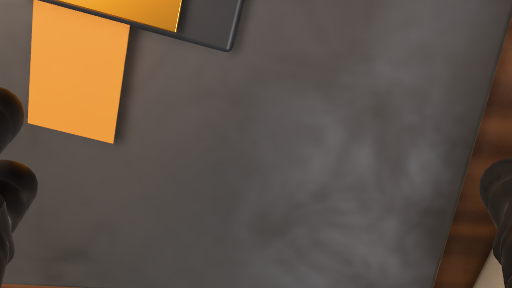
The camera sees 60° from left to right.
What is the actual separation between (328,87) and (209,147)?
7.9cm

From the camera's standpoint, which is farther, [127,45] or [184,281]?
[184,281]

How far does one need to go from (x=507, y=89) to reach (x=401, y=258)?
0.128m

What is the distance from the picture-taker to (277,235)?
11.64 inches

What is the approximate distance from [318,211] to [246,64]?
0.353ft

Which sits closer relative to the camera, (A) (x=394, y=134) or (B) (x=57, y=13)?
(B) (x=57, y=13)

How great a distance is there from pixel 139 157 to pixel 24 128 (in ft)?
0.229

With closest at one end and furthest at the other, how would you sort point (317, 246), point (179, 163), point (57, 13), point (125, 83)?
point (57, 13)
point (125, 83)
point (179, 163)
point (317, 246)

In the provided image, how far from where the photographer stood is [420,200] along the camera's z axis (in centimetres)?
28.2

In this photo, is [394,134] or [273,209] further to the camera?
[273,209]

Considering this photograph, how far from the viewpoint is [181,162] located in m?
0.273

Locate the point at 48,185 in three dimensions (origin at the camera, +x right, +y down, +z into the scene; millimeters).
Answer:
(-133, 27, 282)

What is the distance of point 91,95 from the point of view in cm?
24.8

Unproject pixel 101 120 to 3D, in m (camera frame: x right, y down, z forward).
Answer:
(-0.089, -0.014, 0.255)

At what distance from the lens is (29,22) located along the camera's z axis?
0.238m

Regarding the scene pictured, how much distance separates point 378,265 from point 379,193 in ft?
0.192

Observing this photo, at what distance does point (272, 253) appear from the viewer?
30.2 centimetres

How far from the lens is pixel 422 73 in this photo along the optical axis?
246 mm

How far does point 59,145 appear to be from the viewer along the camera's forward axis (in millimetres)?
270

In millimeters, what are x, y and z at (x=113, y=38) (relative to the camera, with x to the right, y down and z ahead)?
(-76, -56, 234)

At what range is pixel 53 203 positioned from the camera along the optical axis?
0.288 m

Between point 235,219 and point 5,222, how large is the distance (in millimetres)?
190

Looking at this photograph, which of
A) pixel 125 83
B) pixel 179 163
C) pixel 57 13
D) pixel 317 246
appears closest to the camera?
pixel 57 13
